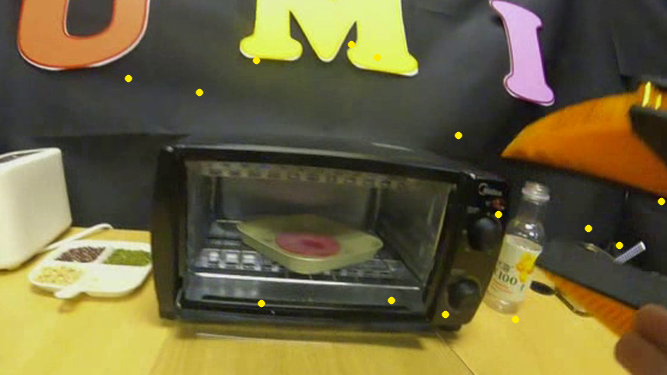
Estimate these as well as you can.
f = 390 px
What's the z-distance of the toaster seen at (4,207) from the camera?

13.8 inches

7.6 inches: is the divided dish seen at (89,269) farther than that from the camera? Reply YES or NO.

YES

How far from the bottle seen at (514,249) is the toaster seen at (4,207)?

25.9 inches

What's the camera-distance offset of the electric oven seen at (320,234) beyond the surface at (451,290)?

4.7 inches

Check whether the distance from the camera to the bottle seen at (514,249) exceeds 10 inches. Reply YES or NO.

YES

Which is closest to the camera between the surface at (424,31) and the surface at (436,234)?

the surface at (436,234)

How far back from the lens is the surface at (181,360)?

11.3 inches

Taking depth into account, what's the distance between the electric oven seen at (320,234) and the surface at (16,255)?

16.2 inches

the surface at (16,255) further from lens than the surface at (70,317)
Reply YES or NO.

YES

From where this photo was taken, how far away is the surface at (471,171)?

14.4 inches

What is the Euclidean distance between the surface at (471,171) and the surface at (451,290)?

5.3 inches

